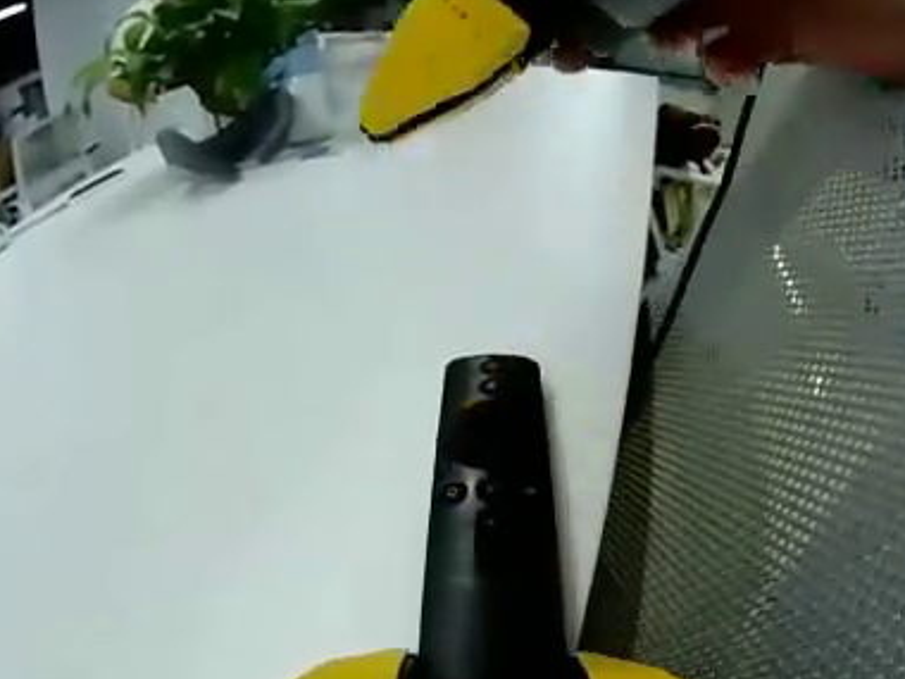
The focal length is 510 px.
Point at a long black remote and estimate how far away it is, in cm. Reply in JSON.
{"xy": [491, 677], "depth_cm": 9.7}
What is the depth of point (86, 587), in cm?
13.3
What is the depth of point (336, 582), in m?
0.146
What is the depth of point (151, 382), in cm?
21.9
